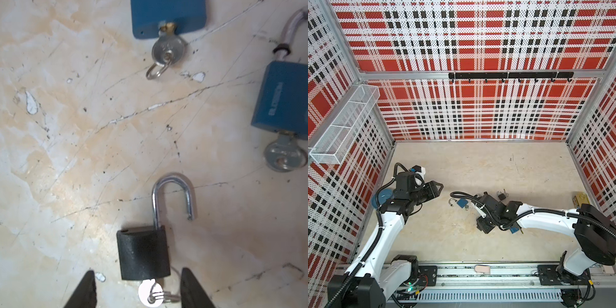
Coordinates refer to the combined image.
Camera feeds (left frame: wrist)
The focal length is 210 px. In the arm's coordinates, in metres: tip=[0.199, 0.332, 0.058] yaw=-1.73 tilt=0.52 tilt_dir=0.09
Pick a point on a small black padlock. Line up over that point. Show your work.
Small black padlock: pixel (143, 256)
Spot straight below the gripper: (141, 254)
Offset right in the picture ≈ 0.001 m
Offset up in the picture ≈ -0.001 m
Picture right, in the arm's axes = (cos(yaw), sin(yaw)) = (cos(-1.73), sin(-1.73)) = (-0.159, -0.987)
Picture up, in the arm's axes = (-sin(yaw), cos(yaw)) = (0.987, -0.159)
Move = offset right × picture right + offset up × picture up = 0.001 × (-0.159, -0.987) + (-0.001) × (0.987, -0.159) = (-0.001, -0.001) m
New position = tip + move = (0.199, 0.332) + (-0.001, -0.001) = (0.198, 0.331) m
Length of the move = √((-0.001)² + (-0.001)²) = 0.001 m
Lined up already (within 0.02 m)? 0.001 < 0.02, so yes
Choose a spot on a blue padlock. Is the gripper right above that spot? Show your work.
Blue padlock: pixel (295, 101)
Spot straight below the gripper: (141, 254)
Offset right in the picture ≈ 0.085 m
Offset up in the picture ≈ 0.084 m
Picture right, in the arm's axes = (cos(yaw), sin(yaw)) = (cos(-1.73), sin(-1.73)) = (-0.159, -0.987)
Picture up, in the arm's axes = (-sin(yaw), cos(yaw)) = (0.987, -0.159)
Move = offset right × picture right + offset up × picture up = 0.085 × (-0.159, -0.987) + 0.084 × (0.987, -0.159) = (0.069, -0.097) m
New position = tip + move = (0.199, 0.332) + (0.069, -0.097) = (0.268, 0.235) m
Length of the move = √(0.069² + (-0.097)²) = 0.119 m
Lined up (within 0.02 m)? 0.119 ≥ 0.02, so no
